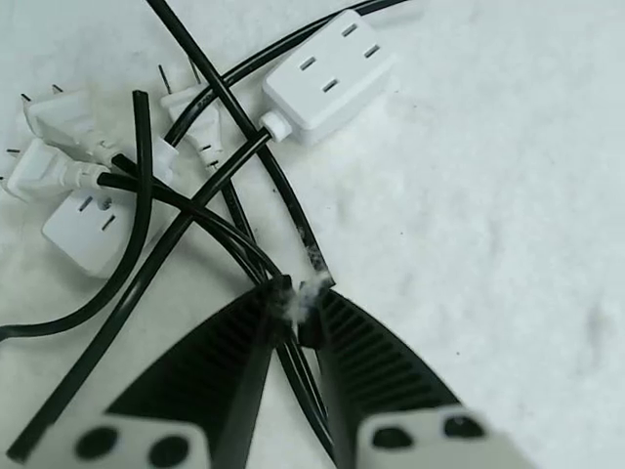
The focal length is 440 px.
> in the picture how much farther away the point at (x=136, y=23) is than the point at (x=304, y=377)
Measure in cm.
3.5 cm
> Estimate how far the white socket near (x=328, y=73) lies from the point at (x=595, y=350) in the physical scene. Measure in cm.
14.1 cm
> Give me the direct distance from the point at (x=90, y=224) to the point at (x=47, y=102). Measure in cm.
5.1 cm
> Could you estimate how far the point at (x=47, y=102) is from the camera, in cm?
17.1 cm
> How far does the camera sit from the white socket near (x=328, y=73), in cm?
16.5 cm
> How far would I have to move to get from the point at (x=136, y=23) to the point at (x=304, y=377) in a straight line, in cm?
17.1 cm
